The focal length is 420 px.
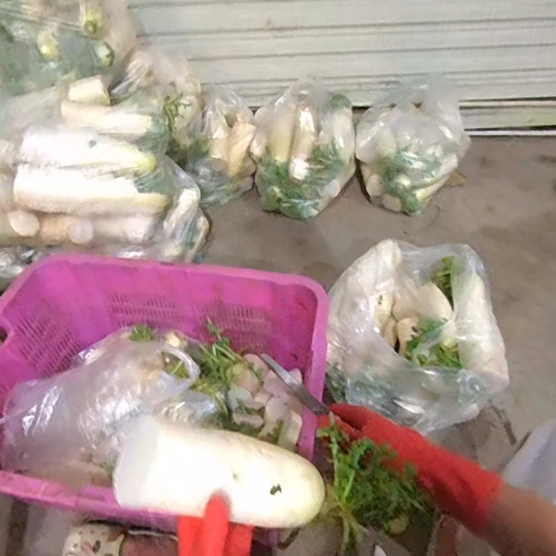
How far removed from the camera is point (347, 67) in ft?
5.987

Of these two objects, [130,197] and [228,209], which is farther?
[228,209]

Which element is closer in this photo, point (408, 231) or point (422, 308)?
point (422, 308)

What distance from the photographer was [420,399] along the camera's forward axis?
3.005 ft

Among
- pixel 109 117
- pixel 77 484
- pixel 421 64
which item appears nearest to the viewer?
pixel 77 484

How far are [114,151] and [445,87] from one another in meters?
1.295

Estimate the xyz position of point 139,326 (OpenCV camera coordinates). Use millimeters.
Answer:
(-331, 117, 997)

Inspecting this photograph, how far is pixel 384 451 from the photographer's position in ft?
1.414

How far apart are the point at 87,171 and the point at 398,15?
1387mm

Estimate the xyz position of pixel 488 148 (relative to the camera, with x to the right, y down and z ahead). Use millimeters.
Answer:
(881, -542, 1741)

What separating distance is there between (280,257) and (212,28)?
1.176 metres

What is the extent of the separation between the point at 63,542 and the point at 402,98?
5.484 ft

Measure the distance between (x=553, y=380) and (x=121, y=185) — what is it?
116.5 centimetres

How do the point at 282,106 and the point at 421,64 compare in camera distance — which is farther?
the point at 421,64

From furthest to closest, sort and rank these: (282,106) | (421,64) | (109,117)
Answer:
(421,64) > (282,106) > (109,117)

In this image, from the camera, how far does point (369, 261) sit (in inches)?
40.94

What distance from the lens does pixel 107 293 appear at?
999 millimetres

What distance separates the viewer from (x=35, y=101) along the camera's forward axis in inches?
37.40

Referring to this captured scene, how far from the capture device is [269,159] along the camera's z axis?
4.781 ft

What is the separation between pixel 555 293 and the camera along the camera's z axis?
1.217m

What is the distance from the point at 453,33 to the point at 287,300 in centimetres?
138.9

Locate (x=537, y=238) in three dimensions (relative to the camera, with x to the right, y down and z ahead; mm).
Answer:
(872, -133, 1398)

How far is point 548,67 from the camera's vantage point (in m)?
1.661
